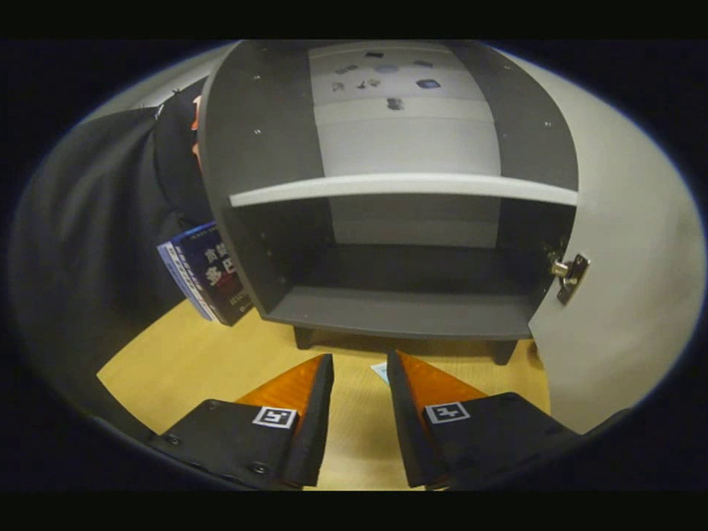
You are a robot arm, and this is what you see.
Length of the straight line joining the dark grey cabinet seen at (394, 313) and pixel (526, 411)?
The distance separating the dark grey cabinet seen at (394, 313) and pixel (526, 411) is roughly 283 millimeters.
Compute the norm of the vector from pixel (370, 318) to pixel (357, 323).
Going straight from pixel (370, 318) to pixel (357, 323) covers 21 millimeters.
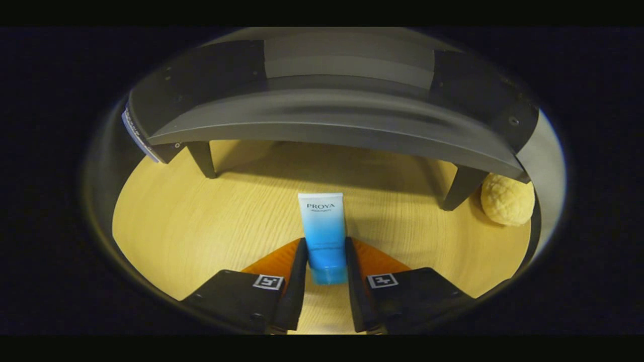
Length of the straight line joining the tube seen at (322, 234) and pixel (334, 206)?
The distance separating the tube seen at (322, 234) and pixel (334, 206) is roughly 27 millimeters.
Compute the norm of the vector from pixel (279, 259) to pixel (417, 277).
Going straight from pixel (279, 259) to pixel (417, 277) covers 92 millimeters.
